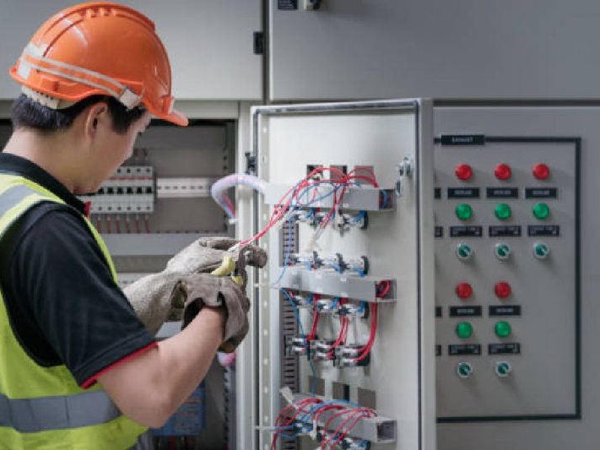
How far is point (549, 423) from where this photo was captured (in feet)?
7.64

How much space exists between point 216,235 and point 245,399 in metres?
0.65

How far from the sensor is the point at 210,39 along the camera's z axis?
230 centimetres

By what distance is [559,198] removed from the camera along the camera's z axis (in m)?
2.34

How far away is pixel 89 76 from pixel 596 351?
168cm

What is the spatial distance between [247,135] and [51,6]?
2.10 feet

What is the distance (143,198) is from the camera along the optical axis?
2.68 metres

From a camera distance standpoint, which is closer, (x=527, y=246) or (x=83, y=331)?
(x=83, y=331)

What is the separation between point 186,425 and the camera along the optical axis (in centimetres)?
275

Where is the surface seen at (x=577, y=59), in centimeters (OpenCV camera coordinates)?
(81, -48, 239)

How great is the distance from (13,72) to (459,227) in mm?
1301

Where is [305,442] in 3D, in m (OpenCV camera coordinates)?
(0.01, 0.58, 2.19)

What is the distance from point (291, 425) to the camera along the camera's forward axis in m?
2.13

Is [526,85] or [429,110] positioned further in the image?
[526,85]

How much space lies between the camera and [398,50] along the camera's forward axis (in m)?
2.32

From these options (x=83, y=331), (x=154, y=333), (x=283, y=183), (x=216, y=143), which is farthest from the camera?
(x=216, y=143)

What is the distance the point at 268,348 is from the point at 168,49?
870 mm

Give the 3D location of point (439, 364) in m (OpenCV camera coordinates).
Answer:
(0.39, 0.39, 2.29)

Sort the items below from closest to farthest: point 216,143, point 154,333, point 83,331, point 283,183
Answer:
point 83,331 < point 154,333 < point 283,183 < point 216,143

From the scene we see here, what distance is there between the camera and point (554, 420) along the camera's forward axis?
233 centimetres

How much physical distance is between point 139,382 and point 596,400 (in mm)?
1619

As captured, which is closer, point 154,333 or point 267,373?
point 154,333

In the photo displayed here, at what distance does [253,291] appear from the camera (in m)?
2.21
